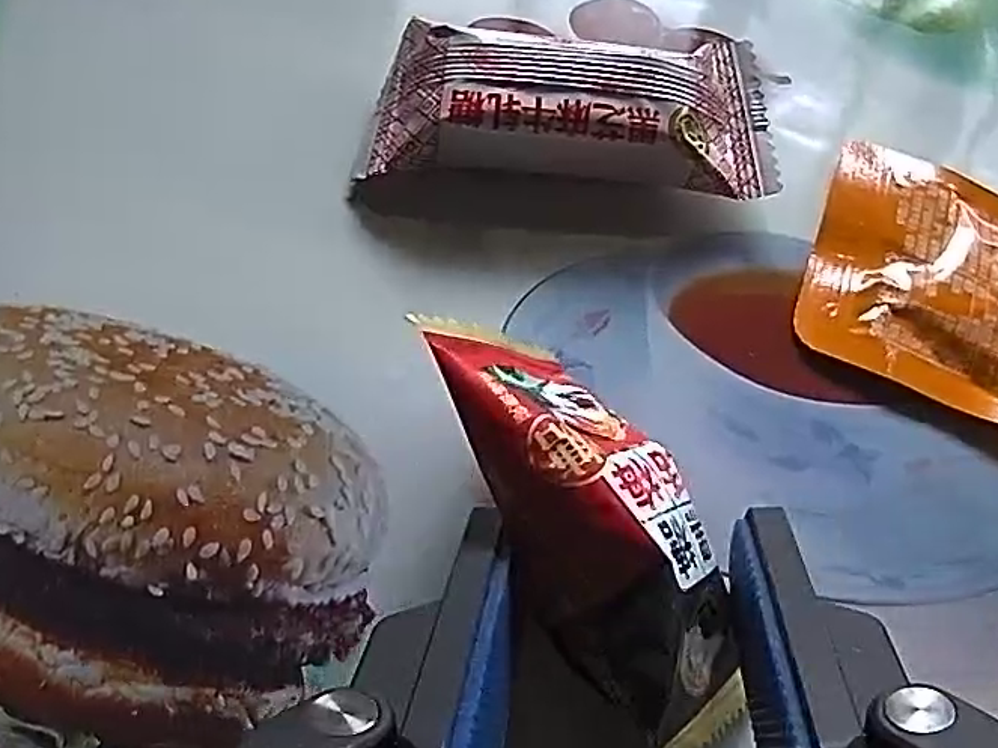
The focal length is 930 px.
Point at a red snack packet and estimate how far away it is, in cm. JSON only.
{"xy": [620, 578], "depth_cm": 10.5}
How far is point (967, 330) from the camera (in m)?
0.161
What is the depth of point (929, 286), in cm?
16.5
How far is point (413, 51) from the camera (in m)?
0.159
